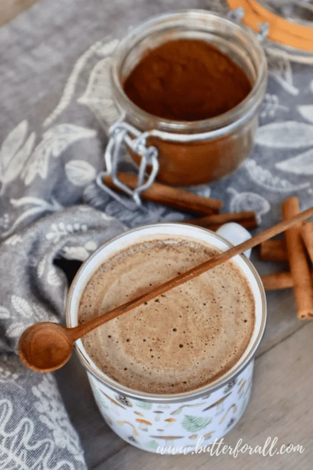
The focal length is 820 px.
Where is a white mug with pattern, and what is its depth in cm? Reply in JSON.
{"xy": [184, 406], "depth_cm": 33.6}
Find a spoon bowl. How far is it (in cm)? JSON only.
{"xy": [45, 347], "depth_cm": 35.2}
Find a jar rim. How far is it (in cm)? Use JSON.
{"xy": [193, 125], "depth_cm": 41.0}
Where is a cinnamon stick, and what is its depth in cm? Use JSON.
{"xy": [171, 196], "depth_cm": 44.2}
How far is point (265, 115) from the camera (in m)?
0.482
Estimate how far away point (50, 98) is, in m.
0.483
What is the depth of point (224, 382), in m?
0.332
